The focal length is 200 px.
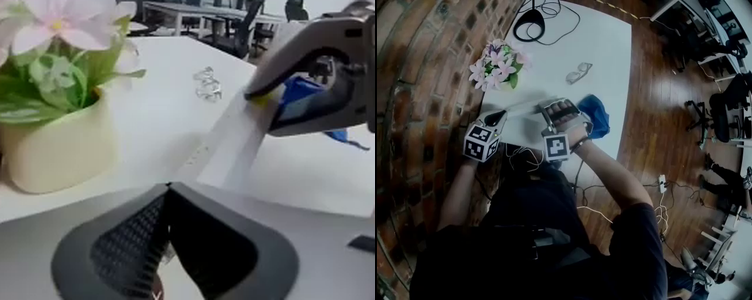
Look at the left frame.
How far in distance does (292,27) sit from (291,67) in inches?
1.38

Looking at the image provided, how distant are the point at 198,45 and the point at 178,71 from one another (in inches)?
11.56

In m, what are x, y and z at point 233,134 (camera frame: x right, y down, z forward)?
(0.035, -0.011, 0.158)

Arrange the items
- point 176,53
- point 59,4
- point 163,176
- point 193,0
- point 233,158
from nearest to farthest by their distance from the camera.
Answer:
point 59,4, point 233,158, point 163,176, point 176,53, point 193,0

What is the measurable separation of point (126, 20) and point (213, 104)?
22.3 centimetres

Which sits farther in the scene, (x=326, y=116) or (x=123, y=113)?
(x=123, y=113)

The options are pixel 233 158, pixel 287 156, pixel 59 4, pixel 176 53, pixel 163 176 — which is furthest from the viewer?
pixel 176 53

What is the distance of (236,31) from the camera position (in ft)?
6.343

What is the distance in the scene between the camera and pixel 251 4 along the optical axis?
5.718ft

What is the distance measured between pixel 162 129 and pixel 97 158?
0.110 m

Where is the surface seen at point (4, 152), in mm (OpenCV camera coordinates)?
(-157, 14, 145)

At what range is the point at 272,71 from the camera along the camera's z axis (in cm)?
15.6

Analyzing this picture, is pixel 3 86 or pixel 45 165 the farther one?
pixel 45 165

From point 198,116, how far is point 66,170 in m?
0.211

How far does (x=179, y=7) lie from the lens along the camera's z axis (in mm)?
2202

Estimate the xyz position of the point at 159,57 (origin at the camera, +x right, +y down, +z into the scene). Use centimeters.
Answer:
(-7.5, -25.2, 52.0)

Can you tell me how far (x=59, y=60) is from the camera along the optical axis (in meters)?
0.103

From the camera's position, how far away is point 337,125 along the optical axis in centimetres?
16.9

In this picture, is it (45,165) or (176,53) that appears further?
(176,53)

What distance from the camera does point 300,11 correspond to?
1.679 m

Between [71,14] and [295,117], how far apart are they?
7.89 inches

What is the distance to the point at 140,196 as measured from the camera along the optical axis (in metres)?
0.104

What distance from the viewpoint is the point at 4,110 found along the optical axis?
103 millimetres
